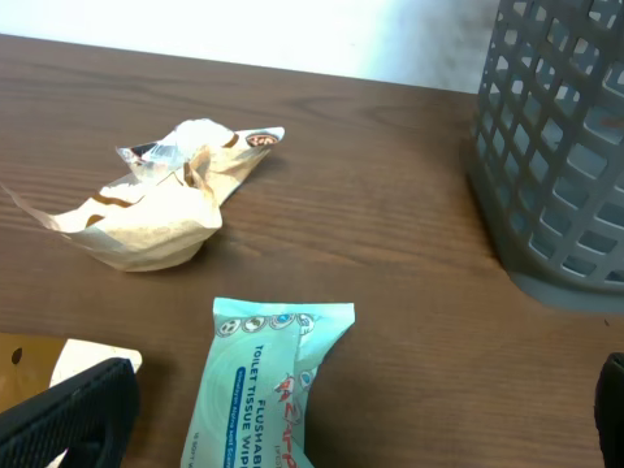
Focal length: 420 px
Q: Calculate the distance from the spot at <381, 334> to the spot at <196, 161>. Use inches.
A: About 7.0 inches
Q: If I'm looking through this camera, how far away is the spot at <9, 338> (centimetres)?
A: About 22.1 centimetres
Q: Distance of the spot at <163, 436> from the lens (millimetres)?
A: About 217 millimetres
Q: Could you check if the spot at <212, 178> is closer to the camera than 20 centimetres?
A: No
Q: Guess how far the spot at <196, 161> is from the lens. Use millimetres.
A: About 312 millimetres
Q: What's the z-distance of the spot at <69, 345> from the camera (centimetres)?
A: About 22.0 centimetres
